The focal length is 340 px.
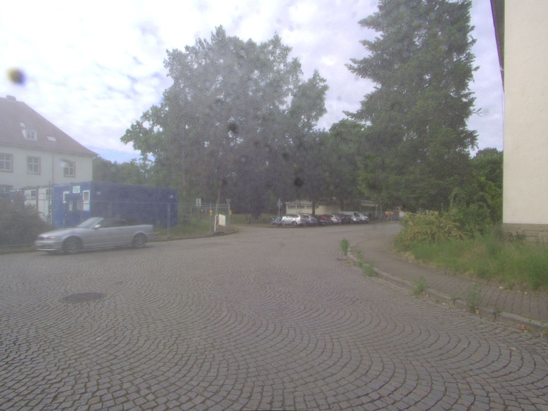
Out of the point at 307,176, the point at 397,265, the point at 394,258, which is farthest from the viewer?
the point at 307,176

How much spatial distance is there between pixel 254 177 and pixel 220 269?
2884 centimetres

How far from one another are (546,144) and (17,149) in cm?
5150

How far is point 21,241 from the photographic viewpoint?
46.7 ft

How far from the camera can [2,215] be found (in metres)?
14.4

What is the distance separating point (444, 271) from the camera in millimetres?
8813

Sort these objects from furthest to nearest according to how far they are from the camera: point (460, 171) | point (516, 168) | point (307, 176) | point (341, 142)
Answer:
1. point (341, 142)
2. point (307, 176)
3. point (460, 171)
4. point (516, 168)

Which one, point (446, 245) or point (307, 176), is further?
point (307, 176)

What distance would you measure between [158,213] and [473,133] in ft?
63.6

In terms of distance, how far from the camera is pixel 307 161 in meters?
52.3

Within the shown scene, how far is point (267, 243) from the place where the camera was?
17.2m

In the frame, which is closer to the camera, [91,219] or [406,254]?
[406,254]

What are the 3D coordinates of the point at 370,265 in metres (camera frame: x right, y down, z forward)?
(2.59, 1.55, 9.04)

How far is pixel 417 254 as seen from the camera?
1045 centimetres

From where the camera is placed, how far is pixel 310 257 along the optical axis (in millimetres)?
12318

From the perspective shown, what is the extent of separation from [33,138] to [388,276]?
166ft

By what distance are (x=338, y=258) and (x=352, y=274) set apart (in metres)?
3.50

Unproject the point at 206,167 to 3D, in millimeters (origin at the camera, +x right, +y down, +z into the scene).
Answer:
(-7736, -4200, 38689)

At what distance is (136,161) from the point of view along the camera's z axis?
70005 millimetres

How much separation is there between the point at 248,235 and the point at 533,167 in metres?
15.2

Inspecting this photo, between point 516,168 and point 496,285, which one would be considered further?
point 516,168

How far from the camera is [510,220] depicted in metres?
13.9

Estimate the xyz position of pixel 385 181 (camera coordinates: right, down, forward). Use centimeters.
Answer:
(531, -109, 1613)
